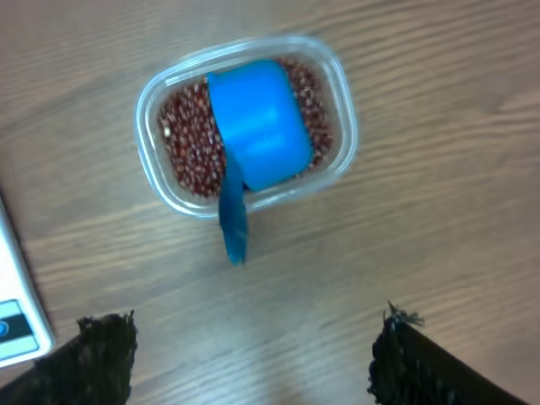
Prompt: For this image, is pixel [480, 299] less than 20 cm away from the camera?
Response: no

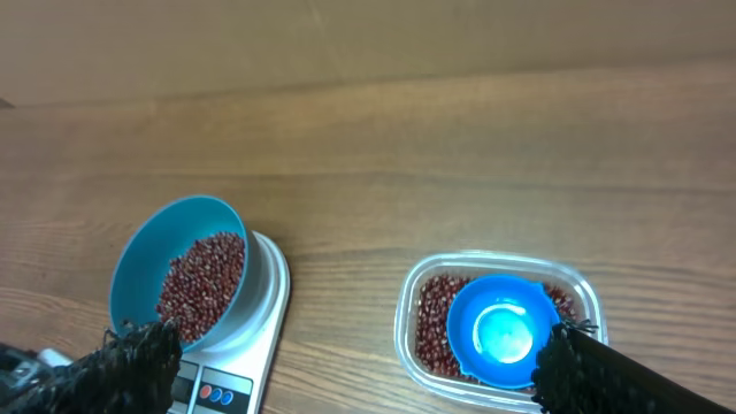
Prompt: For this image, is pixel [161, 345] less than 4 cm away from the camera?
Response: no

